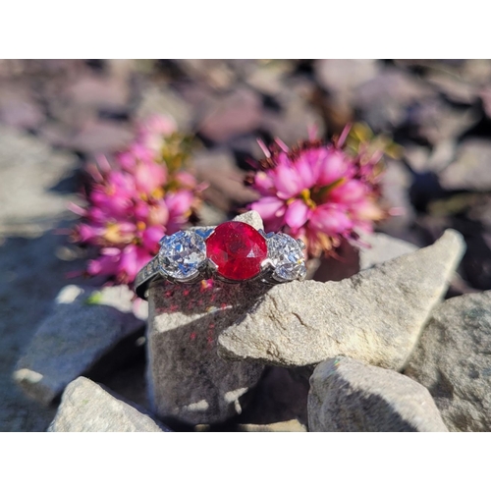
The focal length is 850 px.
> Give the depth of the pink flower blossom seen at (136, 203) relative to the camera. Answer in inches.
4.6 inches.
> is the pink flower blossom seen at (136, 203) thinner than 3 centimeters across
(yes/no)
Yes.
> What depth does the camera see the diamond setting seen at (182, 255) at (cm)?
10.2 centimeters.
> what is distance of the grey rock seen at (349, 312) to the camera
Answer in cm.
10.0 centimeters.
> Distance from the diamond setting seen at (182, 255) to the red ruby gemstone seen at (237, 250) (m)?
0.007 meters.
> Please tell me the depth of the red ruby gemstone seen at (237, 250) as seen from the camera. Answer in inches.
4.0 inches.
